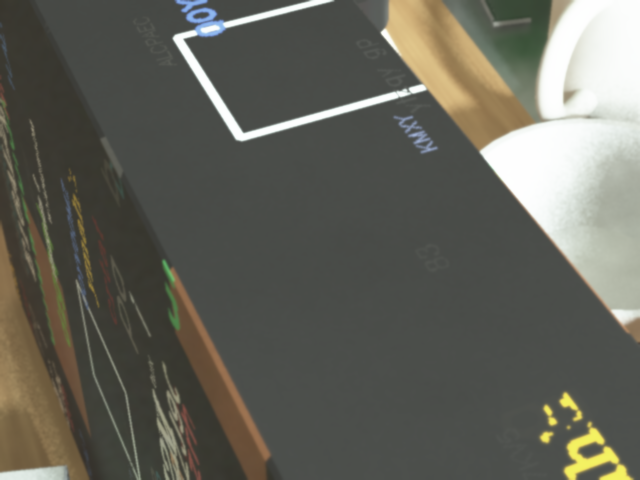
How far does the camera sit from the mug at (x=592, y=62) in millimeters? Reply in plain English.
About 539 millimetres from the camera.
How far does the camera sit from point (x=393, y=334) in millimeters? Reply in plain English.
About 201 millimetres from the camera.
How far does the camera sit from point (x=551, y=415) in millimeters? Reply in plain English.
About 189 millimetres from the camera.
